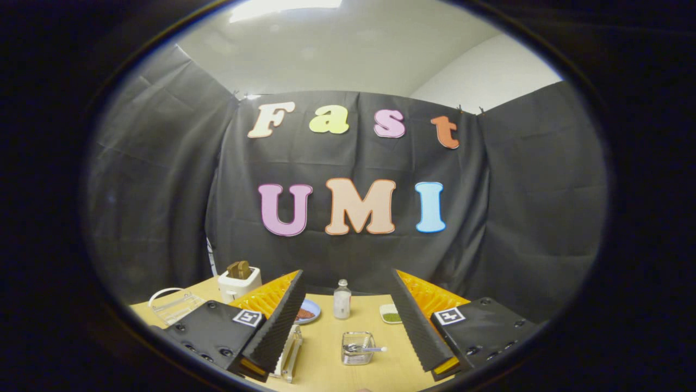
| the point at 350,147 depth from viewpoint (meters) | 0.956 |
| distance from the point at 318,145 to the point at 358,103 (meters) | 0.453 |
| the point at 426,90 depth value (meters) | 1.908 |
